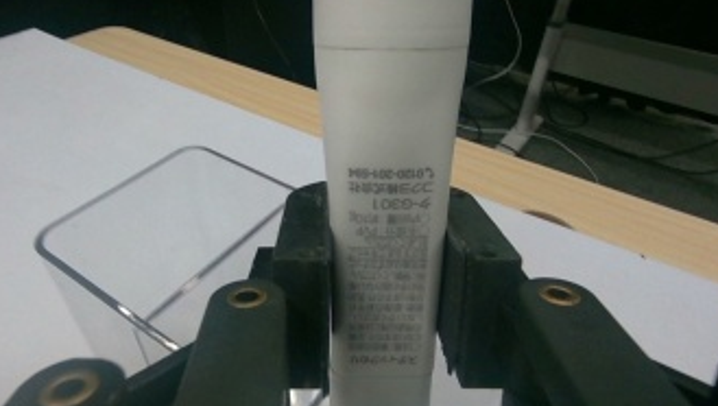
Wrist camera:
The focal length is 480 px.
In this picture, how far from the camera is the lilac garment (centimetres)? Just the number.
no lilac garment visible
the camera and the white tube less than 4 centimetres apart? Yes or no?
no
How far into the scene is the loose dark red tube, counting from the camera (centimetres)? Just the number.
no loose dark red tube in view
